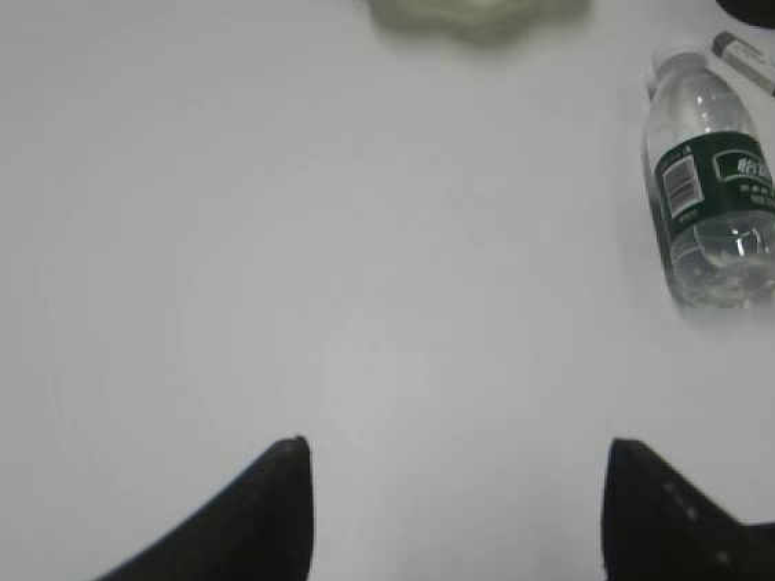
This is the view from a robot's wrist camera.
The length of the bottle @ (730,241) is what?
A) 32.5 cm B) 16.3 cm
B
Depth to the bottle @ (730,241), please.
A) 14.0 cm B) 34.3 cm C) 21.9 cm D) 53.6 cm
B
